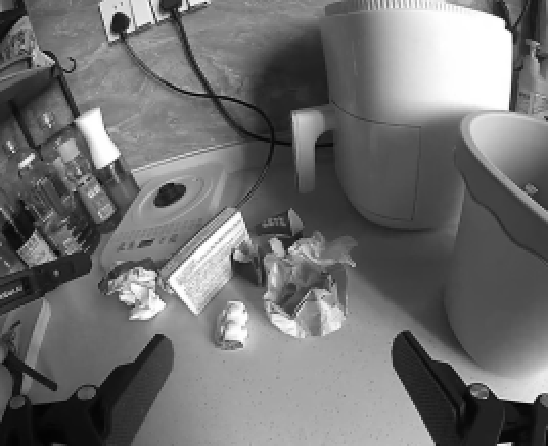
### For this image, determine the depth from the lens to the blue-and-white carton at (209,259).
27.6 centimetres

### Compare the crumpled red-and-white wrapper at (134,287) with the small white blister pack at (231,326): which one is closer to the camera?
the small white blister pack

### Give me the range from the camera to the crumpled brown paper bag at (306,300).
22.6 centimetres

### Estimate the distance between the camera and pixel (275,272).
25.3 centimetres

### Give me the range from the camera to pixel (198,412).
19.6 centimetres

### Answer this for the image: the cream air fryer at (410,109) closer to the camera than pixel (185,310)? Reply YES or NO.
YES

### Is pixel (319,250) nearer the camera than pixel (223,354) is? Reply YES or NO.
NO

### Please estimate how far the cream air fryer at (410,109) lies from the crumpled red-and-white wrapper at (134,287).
32.3 centimetres

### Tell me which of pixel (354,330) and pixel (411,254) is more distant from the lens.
pixel (411,254)

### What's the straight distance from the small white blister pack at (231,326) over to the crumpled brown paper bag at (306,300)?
7.0 centimetres

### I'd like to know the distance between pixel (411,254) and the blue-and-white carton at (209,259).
21.6 centimetres

